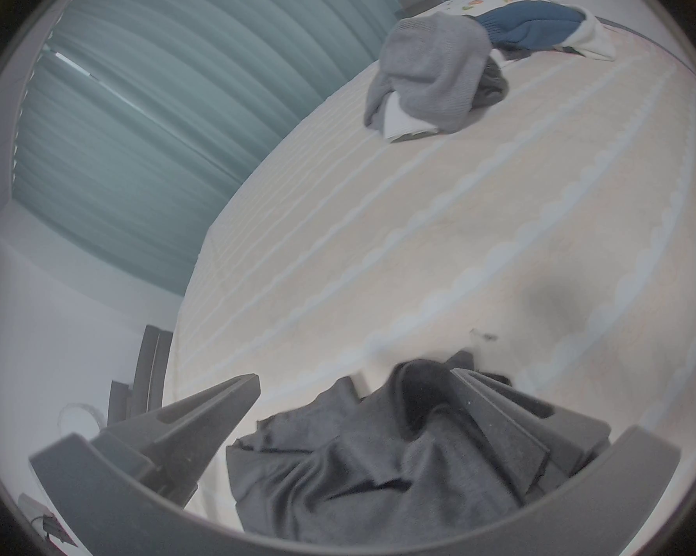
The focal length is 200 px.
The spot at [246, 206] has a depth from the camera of 0.65 meters.
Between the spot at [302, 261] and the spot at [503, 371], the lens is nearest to the spot at [503, 371].
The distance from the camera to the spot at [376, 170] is 0.25 meters.
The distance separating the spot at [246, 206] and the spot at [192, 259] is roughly 1.51 meters.
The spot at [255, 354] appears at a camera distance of 0.25 meters.
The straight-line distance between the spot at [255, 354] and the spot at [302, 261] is 0.14 meters.
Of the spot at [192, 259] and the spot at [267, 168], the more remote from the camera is the spot at [192, 259].
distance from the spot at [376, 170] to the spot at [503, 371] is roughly 0.26 meters
